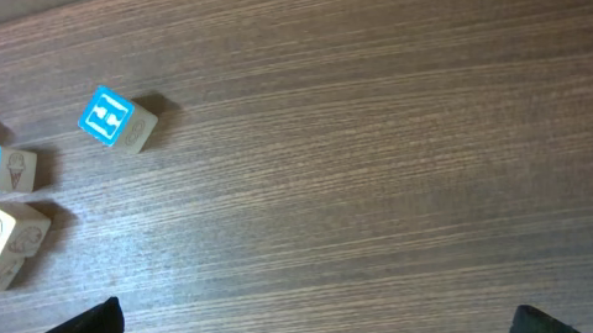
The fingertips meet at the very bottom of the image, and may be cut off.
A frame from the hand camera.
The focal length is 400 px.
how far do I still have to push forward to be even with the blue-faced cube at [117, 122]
0.17 meters
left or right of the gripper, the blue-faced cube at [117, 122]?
left
